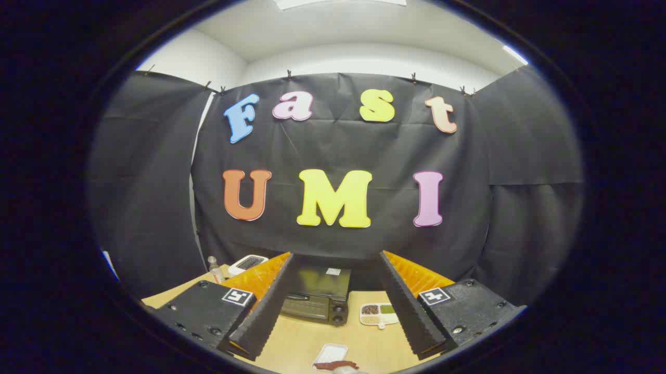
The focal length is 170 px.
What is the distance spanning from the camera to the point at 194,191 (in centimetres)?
81.4

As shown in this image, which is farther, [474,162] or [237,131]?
[237,131]

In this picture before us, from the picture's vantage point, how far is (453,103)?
2.324ft

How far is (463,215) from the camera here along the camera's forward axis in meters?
0.695

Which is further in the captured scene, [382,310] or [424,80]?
[424,80]

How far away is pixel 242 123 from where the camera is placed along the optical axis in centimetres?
84.3

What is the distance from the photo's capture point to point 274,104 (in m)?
0.843

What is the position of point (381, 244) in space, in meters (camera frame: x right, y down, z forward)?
(0.207, 0.300, 0.742)

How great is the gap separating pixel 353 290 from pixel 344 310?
1.397 ft

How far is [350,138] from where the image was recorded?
81.3 cm

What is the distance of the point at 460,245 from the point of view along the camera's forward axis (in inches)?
26.93

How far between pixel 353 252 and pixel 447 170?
0.669 m

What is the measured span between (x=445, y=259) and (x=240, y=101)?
1710 mm

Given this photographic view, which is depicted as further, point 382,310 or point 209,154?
point 209,154

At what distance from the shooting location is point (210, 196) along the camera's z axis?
2.669ft

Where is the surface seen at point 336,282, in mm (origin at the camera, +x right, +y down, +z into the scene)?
(-5, 362, 488)

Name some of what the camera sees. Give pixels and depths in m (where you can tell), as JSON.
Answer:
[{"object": "small white tray", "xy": [330, 355]}, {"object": "small clear bottle", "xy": [214, 269]}, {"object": "white compartment dish", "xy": [379, 313]}, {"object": "black toaster oven", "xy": [317, 293], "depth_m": 0.407}, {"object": "wooden table", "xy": [296, 337]}]

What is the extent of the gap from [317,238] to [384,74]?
1181 mm
